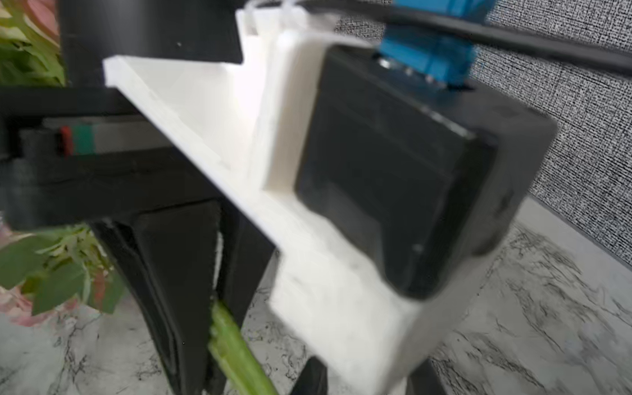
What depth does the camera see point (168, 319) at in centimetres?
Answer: Approx. 12 centimeters.
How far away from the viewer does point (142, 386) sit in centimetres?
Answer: Approx. 38 centimeters.
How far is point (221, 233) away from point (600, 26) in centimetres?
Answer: Approx. 58 centimeters.
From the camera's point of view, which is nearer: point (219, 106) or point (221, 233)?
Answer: Point (219, 106).
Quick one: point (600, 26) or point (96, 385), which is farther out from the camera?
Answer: Point (600, 26).
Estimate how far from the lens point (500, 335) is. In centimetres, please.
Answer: Approx. 40 centimeters.
